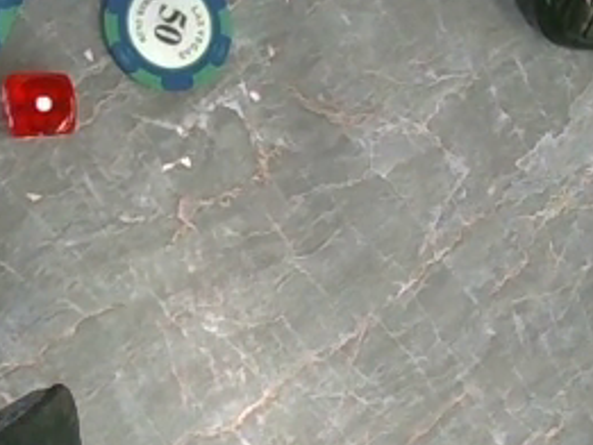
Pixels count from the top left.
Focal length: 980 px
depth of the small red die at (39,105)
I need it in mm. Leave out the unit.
281
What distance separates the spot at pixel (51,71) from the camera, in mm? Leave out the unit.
299
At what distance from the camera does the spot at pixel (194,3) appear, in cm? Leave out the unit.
31.2
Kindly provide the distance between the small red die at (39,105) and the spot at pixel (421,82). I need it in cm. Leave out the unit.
13.3
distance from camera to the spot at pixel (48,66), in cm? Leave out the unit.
29.8
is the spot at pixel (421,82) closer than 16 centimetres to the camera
no
